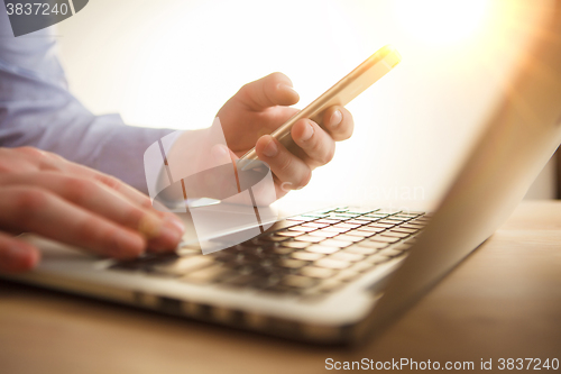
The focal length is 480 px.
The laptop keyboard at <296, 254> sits 32 centimetres from the camera.
